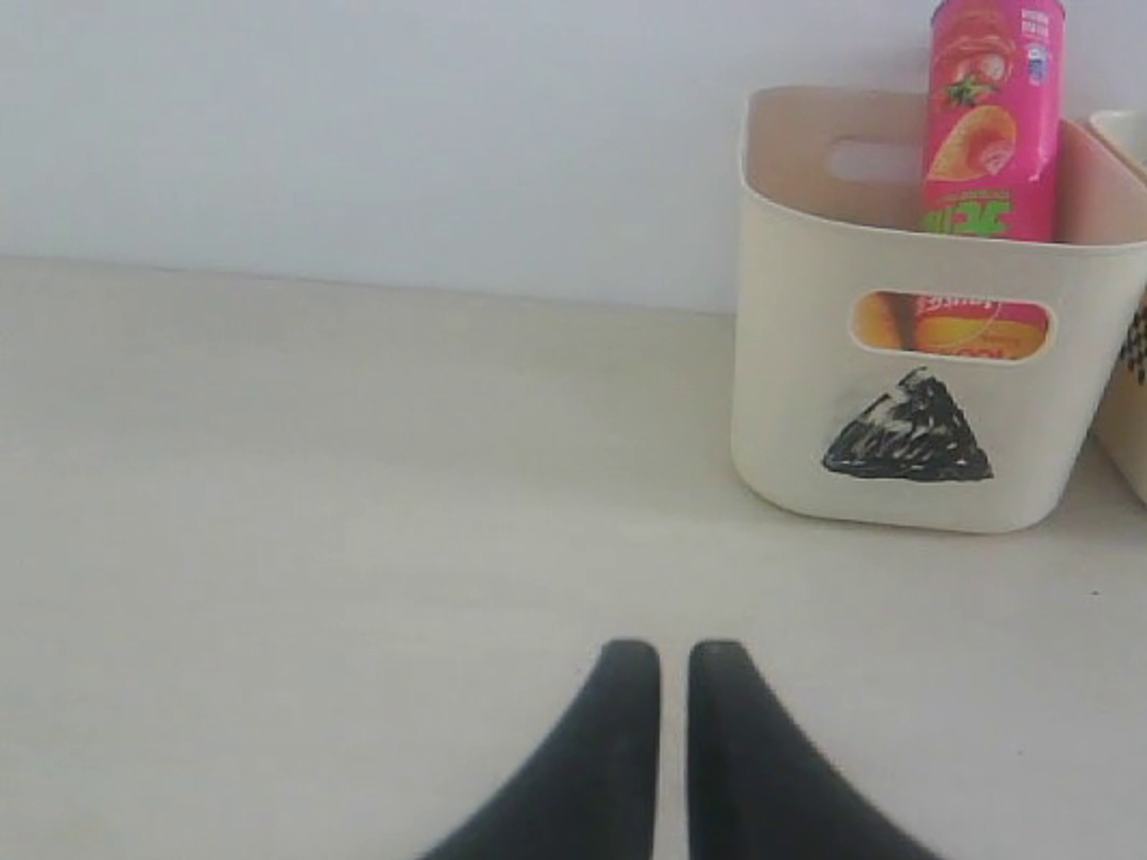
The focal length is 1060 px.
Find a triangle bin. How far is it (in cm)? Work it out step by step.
Position in the image: (788, 326)
Opposite edges: (738, 292), (1127, 333)
Size in pixels = √((1127 - 738)² + (333 - 292)²) = 391 px
Physical size ≈ 15.9 cm
Distance = focal length · physical size / size in pixels = 1060 · 15.9 / 391 = 43.1 cm
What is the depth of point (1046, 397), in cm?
44.0
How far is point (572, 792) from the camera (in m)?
0.081
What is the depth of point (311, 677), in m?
0.381
